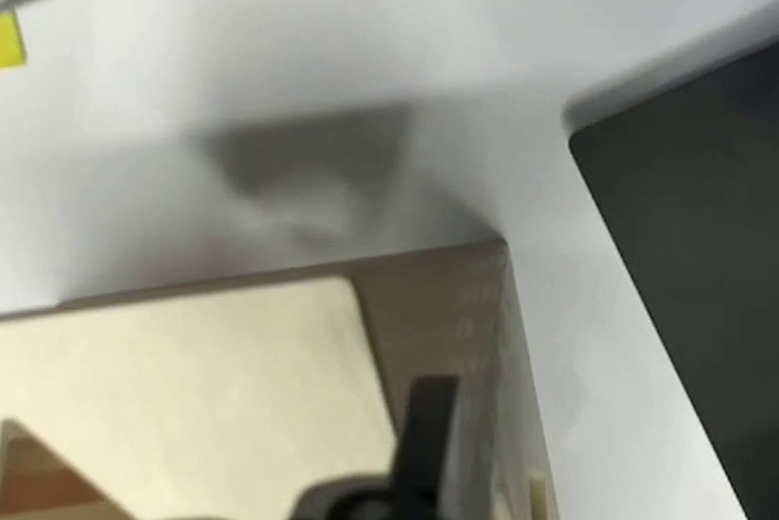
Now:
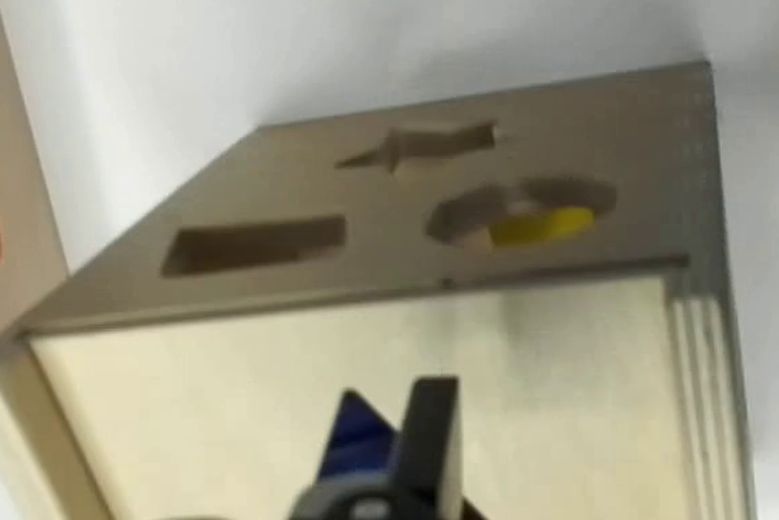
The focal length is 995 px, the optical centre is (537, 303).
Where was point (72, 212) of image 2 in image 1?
out of view
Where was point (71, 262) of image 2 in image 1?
out of view
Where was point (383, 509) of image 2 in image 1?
on the gripper
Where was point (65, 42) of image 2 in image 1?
out of view
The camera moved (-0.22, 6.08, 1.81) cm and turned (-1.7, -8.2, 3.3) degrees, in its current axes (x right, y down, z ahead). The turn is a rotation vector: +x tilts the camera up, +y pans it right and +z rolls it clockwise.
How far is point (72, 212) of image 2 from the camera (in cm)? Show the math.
In image 1: out of view, so can't triangulate
Estimated depth ~ 32.0 cm
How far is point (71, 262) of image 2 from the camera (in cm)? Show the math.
In image 1: out of view, so can't triangulate
Estimated depth ~ 33.0 cm
